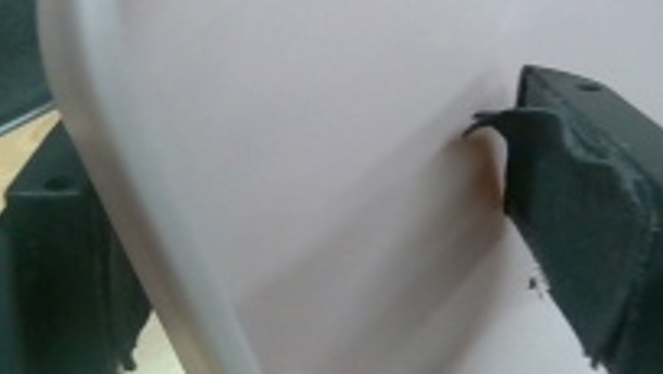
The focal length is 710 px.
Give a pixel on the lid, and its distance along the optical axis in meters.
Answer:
[450, 47], 0.132 meters

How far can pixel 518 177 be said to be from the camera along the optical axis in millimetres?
130

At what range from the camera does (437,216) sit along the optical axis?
0.133 meters

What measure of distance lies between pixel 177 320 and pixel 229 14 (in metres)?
0.042

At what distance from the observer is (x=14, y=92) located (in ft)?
4.340

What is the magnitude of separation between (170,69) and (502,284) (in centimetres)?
9.1

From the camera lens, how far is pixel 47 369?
86mm

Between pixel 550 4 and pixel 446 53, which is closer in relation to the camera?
pixel 446 53

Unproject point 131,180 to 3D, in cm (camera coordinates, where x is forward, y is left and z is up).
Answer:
(7.1, 2.0, 0.1)

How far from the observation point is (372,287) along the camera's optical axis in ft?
0.392

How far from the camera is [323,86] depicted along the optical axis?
0.107m

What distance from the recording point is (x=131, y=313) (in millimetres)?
89

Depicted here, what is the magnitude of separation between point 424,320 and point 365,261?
2.2 centimetres

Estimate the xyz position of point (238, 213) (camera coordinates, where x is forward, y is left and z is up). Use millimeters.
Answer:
(98, 13, -4)

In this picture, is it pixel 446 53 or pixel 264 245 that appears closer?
pixel 264 245

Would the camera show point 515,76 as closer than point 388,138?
No

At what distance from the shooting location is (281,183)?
102 millimetres
